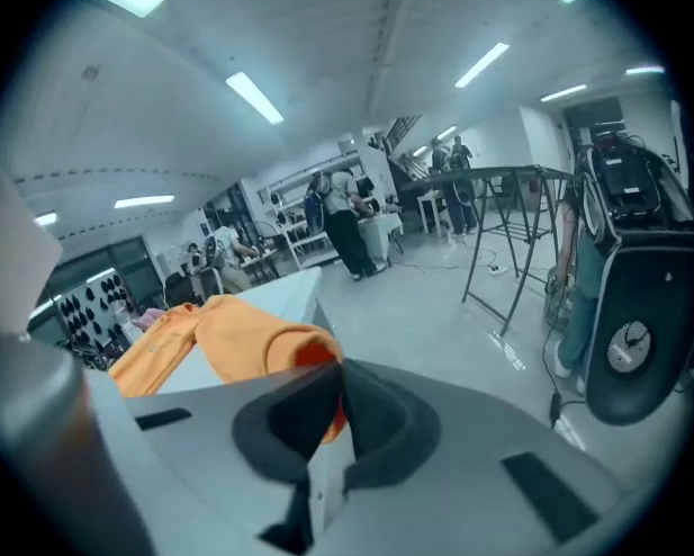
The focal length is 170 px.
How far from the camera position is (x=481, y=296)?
1170mm

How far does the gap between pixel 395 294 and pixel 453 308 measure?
0.61 m

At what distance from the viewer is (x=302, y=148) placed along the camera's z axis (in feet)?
11.17

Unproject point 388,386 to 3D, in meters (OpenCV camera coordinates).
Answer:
(0.021, 0.054, 0.075)

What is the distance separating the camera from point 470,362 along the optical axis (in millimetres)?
771

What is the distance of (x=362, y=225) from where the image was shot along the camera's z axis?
7.280 feet

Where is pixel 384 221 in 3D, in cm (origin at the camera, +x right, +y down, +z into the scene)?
(50.4, -76.7, 220.7)

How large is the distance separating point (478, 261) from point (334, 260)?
2.65m

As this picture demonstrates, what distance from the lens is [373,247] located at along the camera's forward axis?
2232 millimetres

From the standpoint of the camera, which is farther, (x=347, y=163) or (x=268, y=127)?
(x=347, y=163)

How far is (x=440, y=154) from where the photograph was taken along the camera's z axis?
6.594ft

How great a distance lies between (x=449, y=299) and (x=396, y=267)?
1023 mm

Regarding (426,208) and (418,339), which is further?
(426,208)

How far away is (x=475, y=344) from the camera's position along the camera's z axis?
2.803ft

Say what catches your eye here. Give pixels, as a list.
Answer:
- orange cuff (262, 334)

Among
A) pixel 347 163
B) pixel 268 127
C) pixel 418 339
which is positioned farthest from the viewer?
pixel 347 163

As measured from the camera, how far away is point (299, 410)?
0.07m

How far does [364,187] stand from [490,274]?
2392mm
